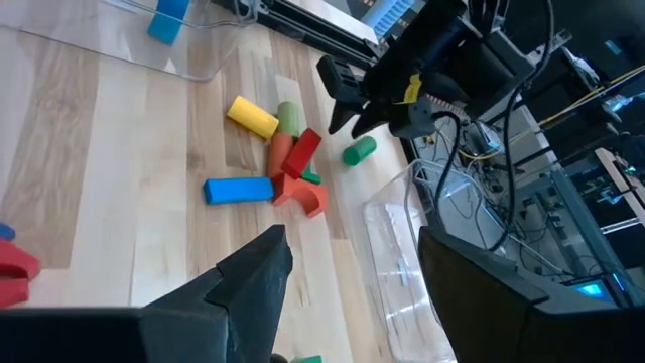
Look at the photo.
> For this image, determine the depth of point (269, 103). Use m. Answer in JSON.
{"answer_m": 0.472}
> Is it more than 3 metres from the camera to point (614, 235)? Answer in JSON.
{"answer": false}
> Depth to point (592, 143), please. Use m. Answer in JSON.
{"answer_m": 2.202}
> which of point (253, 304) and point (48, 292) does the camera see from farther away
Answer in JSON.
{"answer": "point (48, 292)"}
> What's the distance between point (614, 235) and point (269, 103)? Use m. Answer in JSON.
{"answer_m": 2.647}
